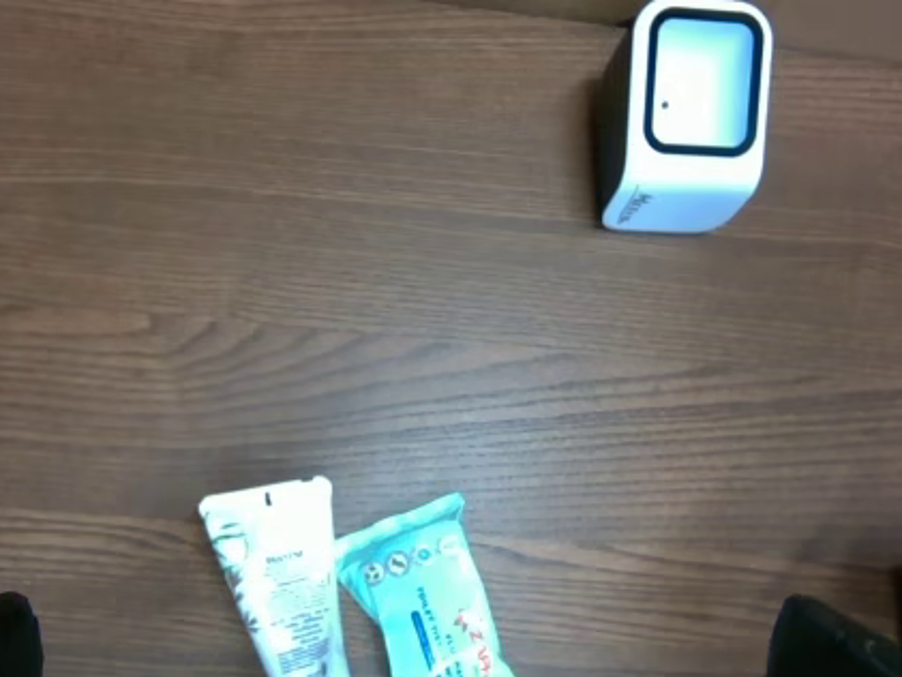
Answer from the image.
What left-right shift would put the TCP in line with the teal packet? Right 7mm.
Do I correct left or right to get aligned with the tube? Left.
Would the gripper still be short of the teal packet after advancing 100mm in the direction it points? Yes.
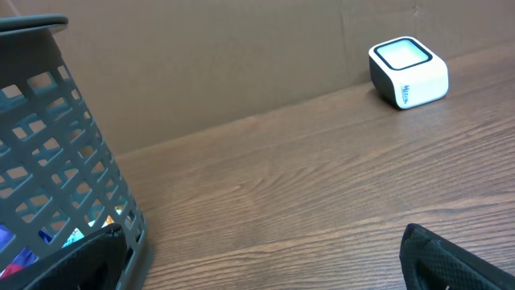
What left-right shift would put the TCP in line with the grey plastic basket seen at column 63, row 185? Left 158mm.
Would the gripper still be short of the grey plastic basket after advancing 160mm in the direction it points? No.
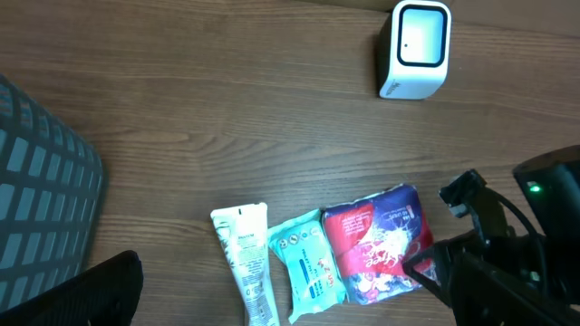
What left-right shift would put the TCP in line with the grey plastic basket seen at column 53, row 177? Left 218mm.
Would the gripper still be short of the teal packet after advancing 130mm in the direction it points? Yes.
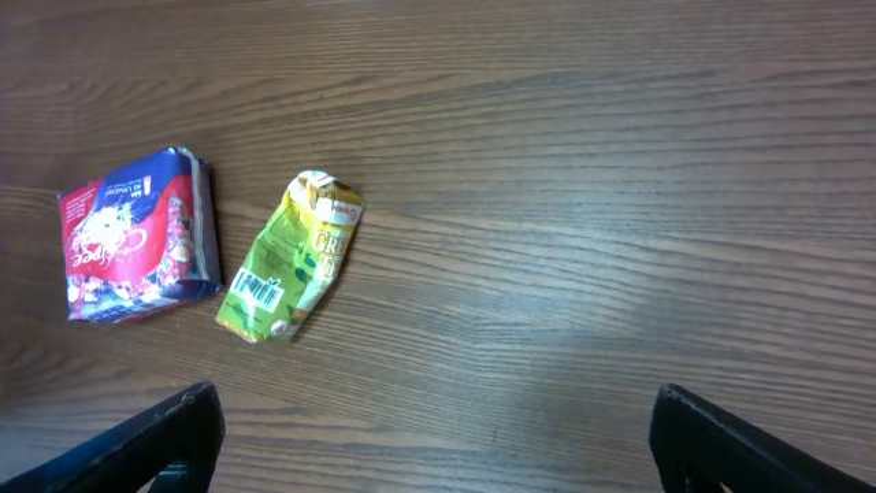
What left-right shift would put the TCP in line with the pale green packet? Left 109mm.
Would the gripper still be short of the pale green packet after advancing 470mm in the direction it points? No.
